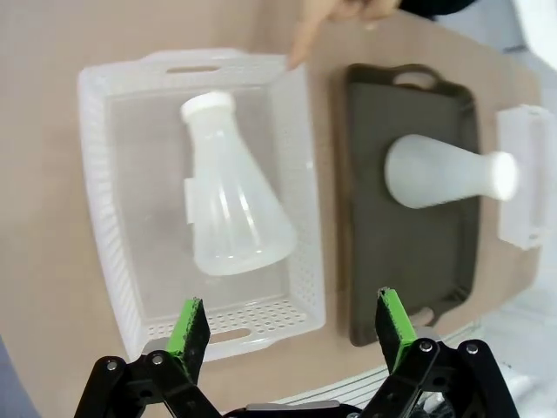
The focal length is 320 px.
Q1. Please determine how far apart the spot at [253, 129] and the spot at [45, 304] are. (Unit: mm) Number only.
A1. 324

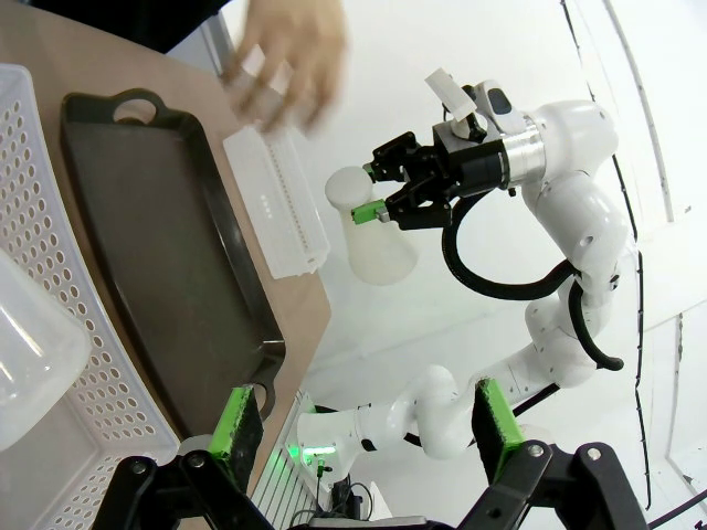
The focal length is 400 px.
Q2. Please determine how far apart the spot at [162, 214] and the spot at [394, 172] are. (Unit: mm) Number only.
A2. 276

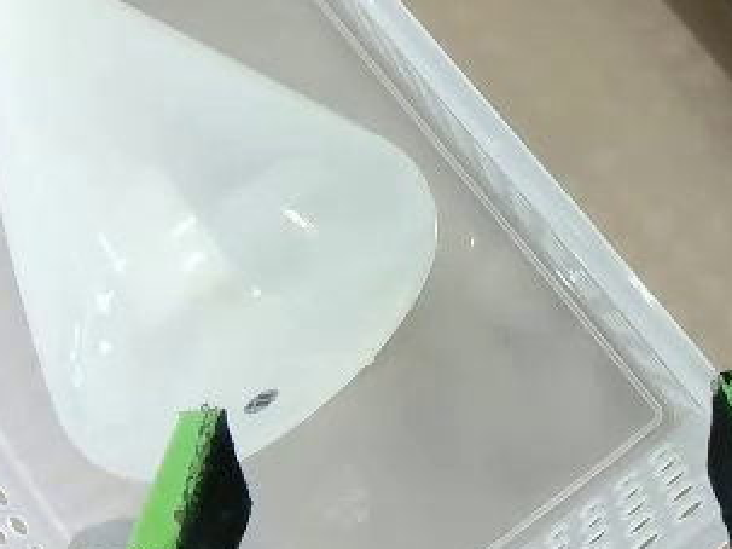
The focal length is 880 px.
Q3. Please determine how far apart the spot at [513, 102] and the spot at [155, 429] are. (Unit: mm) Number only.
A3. 135

